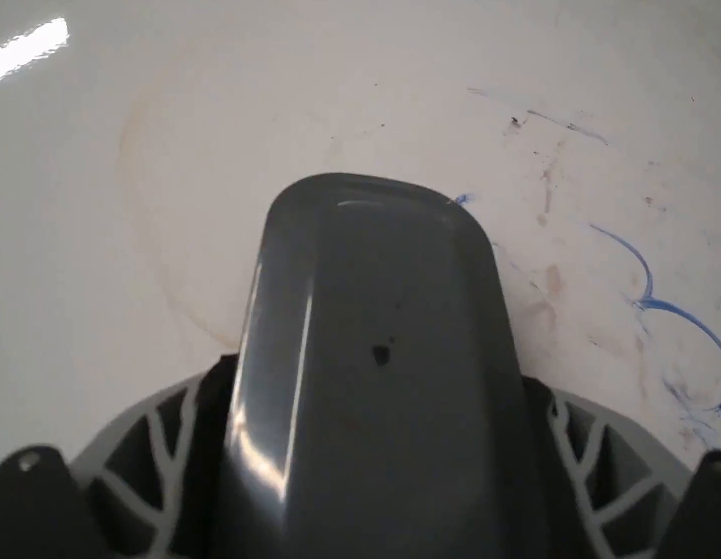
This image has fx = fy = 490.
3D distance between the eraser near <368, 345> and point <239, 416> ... 2.7 cm.
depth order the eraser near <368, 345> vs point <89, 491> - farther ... The eraser near <368, 345>.
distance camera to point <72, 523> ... 5.9 cm.
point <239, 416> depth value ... 8.6 cm.
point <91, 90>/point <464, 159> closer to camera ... Point <91, 90>.
